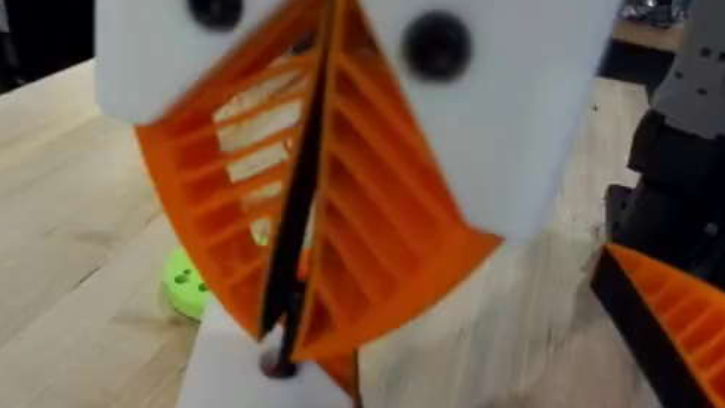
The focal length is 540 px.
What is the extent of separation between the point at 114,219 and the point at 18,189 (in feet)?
0.344

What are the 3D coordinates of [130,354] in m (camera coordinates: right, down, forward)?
(-0.151, 0.098, 0.343)

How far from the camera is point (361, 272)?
129 mm

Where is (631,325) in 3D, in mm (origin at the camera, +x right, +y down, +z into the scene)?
(86, 39, 174)

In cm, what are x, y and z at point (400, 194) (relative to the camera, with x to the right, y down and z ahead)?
(0.8, -0.2, 12.1)

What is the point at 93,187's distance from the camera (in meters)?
0.501

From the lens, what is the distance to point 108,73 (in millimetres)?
121

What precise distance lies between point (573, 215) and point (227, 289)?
46.7 centimetres

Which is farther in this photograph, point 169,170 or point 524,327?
point 524,327

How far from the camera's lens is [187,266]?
0.388 m

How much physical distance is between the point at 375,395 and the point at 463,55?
27.8 centimetres

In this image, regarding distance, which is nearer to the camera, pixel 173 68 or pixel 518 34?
pixel 518 34

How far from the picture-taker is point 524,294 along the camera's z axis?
0.430 m

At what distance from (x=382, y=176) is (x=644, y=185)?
423 millimetres

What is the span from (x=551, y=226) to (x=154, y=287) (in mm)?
358

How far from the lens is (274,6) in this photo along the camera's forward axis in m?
0.107

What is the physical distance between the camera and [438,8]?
9.7 cm

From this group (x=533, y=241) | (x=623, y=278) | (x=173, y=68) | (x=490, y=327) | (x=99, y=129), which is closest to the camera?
(x=173, y=68)

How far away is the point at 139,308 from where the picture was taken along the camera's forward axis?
0.376 m

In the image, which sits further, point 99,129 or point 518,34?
point 99,129

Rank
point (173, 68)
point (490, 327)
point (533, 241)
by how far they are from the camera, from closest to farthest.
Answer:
point (173, 68) → point (490, 327) → point (533, 241)

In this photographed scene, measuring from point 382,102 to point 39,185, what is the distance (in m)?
0.490

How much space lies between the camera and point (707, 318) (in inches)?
6.49
